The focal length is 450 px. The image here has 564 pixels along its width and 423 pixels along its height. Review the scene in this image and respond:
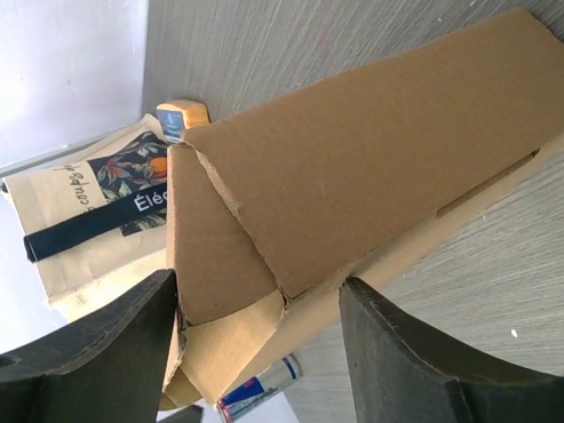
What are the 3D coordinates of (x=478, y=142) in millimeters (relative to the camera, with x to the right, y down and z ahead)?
(71, -25, 165)

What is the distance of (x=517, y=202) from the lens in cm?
25.9

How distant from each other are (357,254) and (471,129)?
7.2cm

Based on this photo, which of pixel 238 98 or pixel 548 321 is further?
pixel 238 98

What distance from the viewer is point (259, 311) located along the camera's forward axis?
143mm

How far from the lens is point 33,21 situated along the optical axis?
56.7 centimetres

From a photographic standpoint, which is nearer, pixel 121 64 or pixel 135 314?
pixel 135 314

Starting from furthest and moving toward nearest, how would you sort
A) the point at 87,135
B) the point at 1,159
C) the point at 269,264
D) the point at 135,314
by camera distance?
the point at 87,135, the point at 1,159, the point at 269,264, the point at 135,314

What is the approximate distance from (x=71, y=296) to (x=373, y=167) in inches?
17.98

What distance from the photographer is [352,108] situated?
0.533ft

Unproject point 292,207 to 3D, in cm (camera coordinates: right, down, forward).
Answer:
(0.3, -0.1, 13.6)

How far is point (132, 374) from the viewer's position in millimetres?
99

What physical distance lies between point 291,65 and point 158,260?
29.0 centimetres

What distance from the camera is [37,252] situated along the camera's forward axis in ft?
1.633

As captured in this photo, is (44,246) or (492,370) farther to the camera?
(44,246)

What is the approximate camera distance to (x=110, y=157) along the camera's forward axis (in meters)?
0.616

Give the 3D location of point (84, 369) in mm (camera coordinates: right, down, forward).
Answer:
(-33, 27, 73)

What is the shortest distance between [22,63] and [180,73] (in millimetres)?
231

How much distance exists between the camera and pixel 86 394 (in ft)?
0.240

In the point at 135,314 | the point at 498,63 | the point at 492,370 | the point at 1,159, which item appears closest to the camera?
the point at 492,370

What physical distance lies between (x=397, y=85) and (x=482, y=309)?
0.675 ft

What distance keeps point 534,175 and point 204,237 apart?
19.6 centimetres

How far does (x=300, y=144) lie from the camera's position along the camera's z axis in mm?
149
